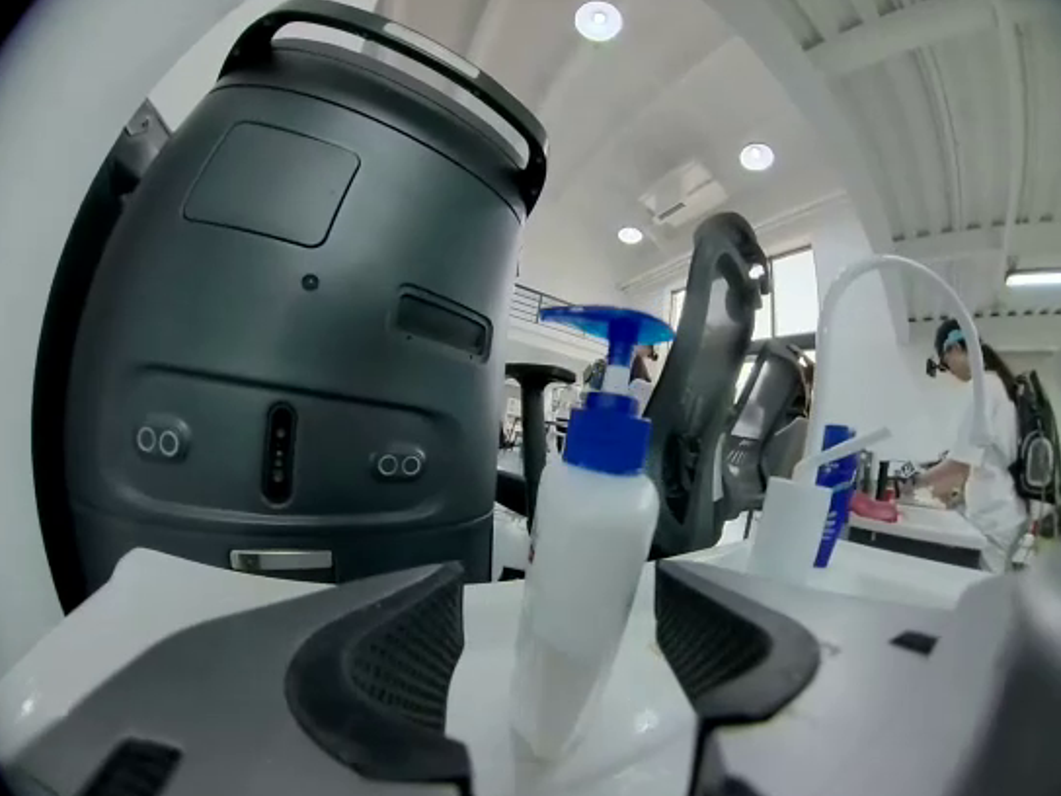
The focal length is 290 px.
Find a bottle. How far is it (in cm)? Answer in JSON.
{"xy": [595, 517], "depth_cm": 7.6}
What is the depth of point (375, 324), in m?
0.256
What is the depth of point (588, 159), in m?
4.199
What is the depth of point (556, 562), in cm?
7.5
